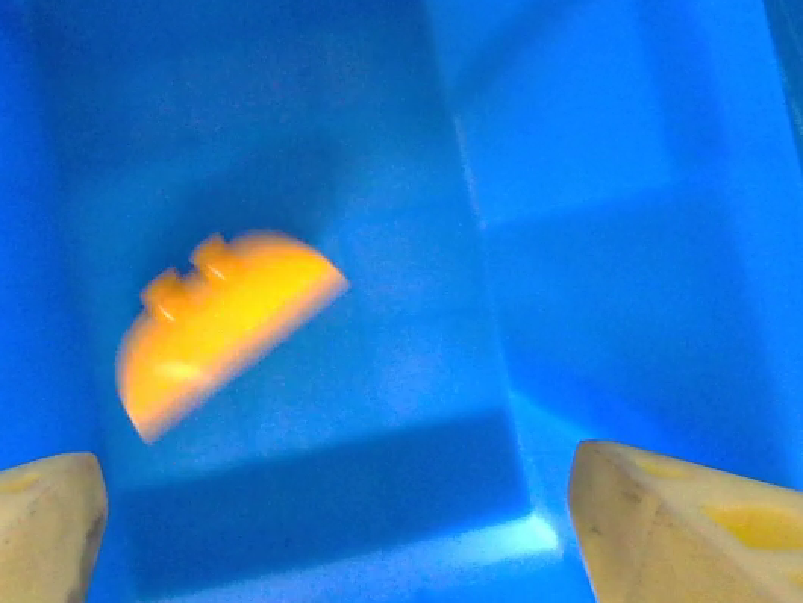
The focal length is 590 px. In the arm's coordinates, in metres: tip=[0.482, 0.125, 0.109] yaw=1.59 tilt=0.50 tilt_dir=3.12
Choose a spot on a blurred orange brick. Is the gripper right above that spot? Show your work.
Blurred orange brick: pixel (223, 328)
Going straight down, the gripper lands at: (328, 382)
Offset right in the picture ≈ -0.028 m
Offset up in the picture ≈ 0.020 m
Picture right, in the arm's axes = (cos(yaw), sin(yaw)) = (cos(1.59), sin(1.59)) = (-0.019, 1.000)
Picture up, in the arm's axes = (-sin(yaw), cos(yaw)) = (-1.000, -0.019)
Move = offset right × picture right + offset up × picture up = -0.028 × (-0.019, 1.000) + 0.020 × (-1.000, -0.019) = (-0.019, -0.028) m
New position = tip + move = (0.482, 0.125) + (-0.019, -0.028) = (0.463, 0.097) m
Length of the move = √((-0.019)² + (-0.028)²) = 0.034 m
Lined up (within 0.02 m)? 0.034 ≥ 0.02, so no
